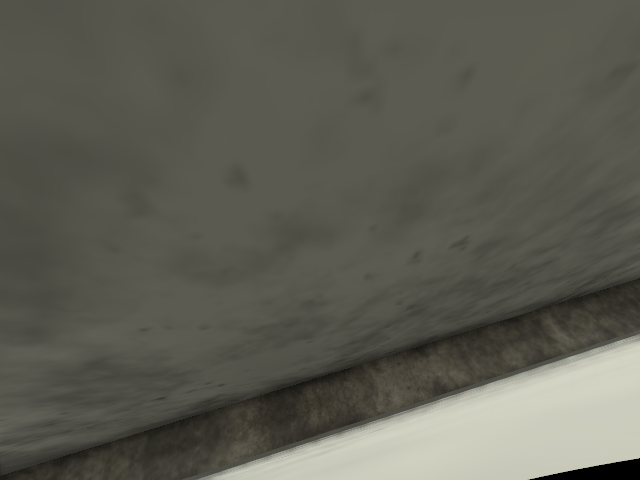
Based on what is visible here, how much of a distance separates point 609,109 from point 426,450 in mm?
338

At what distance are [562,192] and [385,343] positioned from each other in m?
0.55

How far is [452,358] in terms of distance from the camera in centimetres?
87.1

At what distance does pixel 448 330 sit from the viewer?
2.672ft

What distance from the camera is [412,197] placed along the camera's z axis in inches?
9.86

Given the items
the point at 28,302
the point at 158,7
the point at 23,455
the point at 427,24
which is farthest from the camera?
the point at 23,455

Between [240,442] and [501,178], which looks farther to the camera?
[240,442]

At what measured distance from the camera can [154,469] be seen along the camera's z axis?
2.528 feet

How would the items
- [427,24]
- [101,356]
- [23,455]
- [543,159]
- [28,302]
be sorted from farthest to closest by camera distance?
[23,455], [101,356], [543,159], [28,302], [427,24]

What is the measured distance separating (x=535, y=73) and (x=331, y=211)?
174 mm

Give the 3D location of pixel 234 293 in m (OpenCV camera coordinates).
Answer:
(-0.100, 0.063, 0.306)

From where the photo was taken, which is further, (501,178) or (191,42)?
(501,178)

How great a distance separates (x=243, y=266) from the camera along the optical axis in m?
0.27

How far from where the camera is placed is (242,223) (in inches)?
8.64

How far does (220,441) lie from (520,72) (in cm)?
105.3

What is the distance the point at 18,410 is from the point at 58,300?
37.7 centimetres

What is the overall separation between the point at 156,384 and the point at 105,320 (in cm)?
29.5

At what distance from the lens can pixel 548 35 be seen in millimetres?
160

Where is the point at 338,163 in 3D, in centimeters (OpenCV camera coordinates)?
(1.4, -5.8, 19.6)

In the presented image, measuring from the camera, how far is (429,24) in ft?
0.46

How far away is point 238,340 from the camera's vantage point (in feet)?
1.40

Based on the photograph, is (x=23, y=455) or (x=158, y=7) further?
(x=23, y=455)

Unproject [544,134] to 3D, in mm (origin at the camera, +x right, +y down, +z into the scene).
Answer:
(198, -93, 229)
